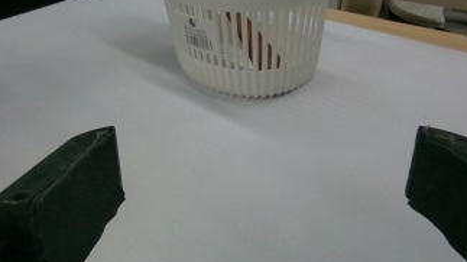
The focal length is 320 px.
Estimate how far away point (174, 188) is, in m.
0.212
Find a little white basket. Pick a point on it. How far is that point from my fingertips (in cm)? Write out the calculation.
Where the fingertips would meet: pixel (259, 136), depth: about 11.2 cm
Little white basket: pixel (272, 7), depth: about 23.3 cm
Forward = object depth - fingertip depth = 23.3 - 11.2 = 12.1 cm
Right of the fingertips: about 1.9 cm
Down from the fingertips: about -8.8 cm
Distance = sqrt(forward^2 + right^2 + down^2) = sqrt(12.1^2 + 1.9^2 + (-8.8)^2) = 15.1 cm
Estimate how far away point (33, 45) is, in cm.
40.7
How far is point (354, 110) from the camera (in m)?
0.269
